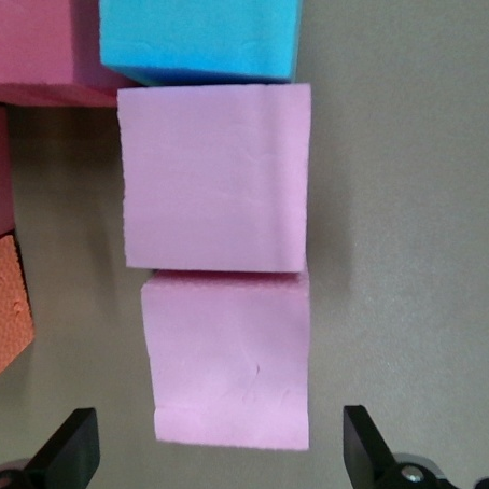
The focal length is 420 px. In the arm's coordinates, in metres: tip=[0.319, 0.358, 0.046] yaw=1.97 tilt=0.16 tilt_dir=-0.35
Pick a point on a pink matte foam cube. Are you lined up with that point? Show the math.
Pink matte foam cube: at (226, 333)
Where the gripper would land: (221, 411)
Gap right in the picture ≈ 0.004 m
Gap up in the picture ≈ 0.036 m
Picture right, in the arm's axes = (cos(yaw), sin(yaw)) = (cos(1.97), sin(1.97)) = (-0.389, 0.921)
Picture up, in the arm's axes = (-sin(yaw), cos(yaw)) = (-0.921, -0.389)
Move = gap right × picture right + gap up × picture up = 0.004 × (-0.389, 0.921) + 0.036 × (-0.921, -0.389) = (-0.035, -0.010) m
Goal = tip + move = (0.319, 0.358) + (-0.035, -0.010) = (0.284, 0.348) m
Length of the move = √((-0.035)² + (-0.010)²) = 0.036 m
Lined up (within 0.02 m)? 0.036 ≥ 0.02, so no
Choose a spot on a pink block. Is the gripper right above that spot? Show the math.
Pink block: at (217, 155)
Where the gripper would land: (221, 411)
Gap right in the picture ≈ 0.003 m
Gap up in the picture ≈ 0.097 m
Picture right, in the arm's axes = (cos(yaw), sin(yaw)) = (cos(1.97), sin(1.97)) = (-0.389, 0.921)
Picture up, in the arm's axes = (-sin(yaw), cos(yaw)) = (-0.921, -0.389)
Move = gap right × picture right + gap up × picture up = 0.003 × (-0.389, 0.921) + 0.097 × (-0.921, -0.389) = (-0.091, -0.035) m
Goal = tip + move = (0.319, 0.358) + (-0.091, -0.035) = (0.228, 0.323) m
Length of the move = √((-0.091)² + (-0.035)²) = 0.097 m
Lined up (within 0.02 m)? 0.097 ≥ 0.02, so no
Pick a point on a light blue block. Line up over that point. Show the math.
Light blue block: at (158, 42)
Where the gripper would land: (221, 411)
Gap right in the picture ≈ -0.015 m
Gap up in the picture ≈ 0.131 m
Picture right, in the arm's axes = (cos(yaw), sin(yaw)) = (cos(1.97), sin(1.97)) = (-0.389, 0.921)
Picture up, in the arm's axes = (-sin(yaw), cos(yaw)) = (-0.921, -0.389)
Move = gap right × picture right + gap up × picture up = -0.015 × (-0.389, 0.921) + 0.131 × (-0.921, -0.389) = (-0.115, -0.065) m
Goal = tip + move = (0.319, 0.358) + (-0.115, -0.065) = (0.204, 0.293) m
Length of the move = √((-0.115)² + (-0.065)²) = 0.132 m
Lined up before the move (within 0.02 m)? 0.132 ≥ 0.02, so no
